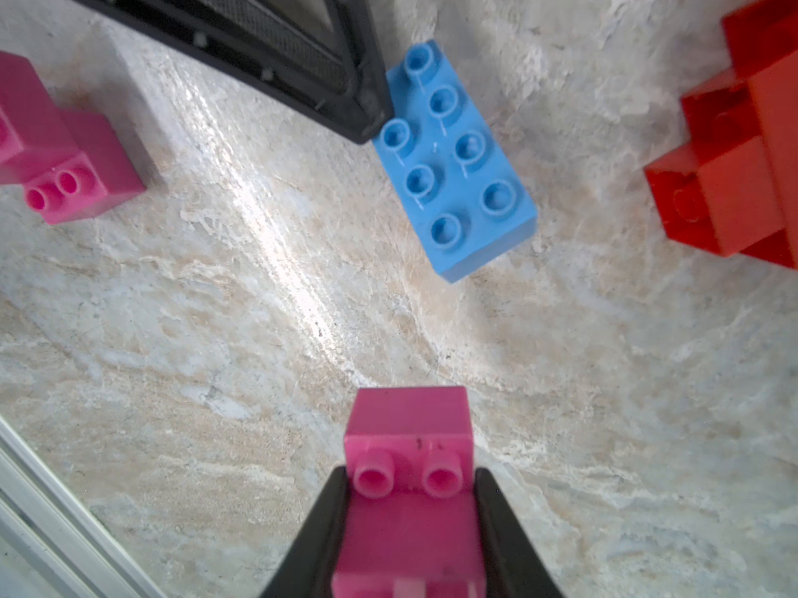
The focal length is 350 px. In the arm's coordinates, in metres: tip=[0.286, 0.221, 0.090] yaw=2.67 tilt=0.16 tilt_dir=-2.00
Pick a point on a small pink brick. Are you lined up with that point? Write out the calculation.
Small pink brick: pixel (408, 443)
Spot straight below the gripper: (421, 486)
Error right in the picture ≈ -0.004 m
Error up in the picture ≈ 0.018 m
Picture right, in the arm's axes = (cos(yaw), sin(yaw)) = (cos(2.67), sin(2.67)) = (-0.891, 0.454)
Picture up, in the arm's axes = (-sin(yaw), cos(yaw)) = (-0.454, -0.891)
Move = error right * picture right + error up * picture up = -0.004 * (-0.891, 0.454) + 0.018 * (-0.454, -0.891) = (-0.005, -0.018) m
New position = tip + move = (0.286, 0.221) + (-0.005, -0.018) = (0.281, 0.203) m
Distance to move = sqrt((-0.005)^2 + (-0.018)^2) = 0.019 m
Lined up (within 0.02 m)? 0.019 < 0.02, so yes
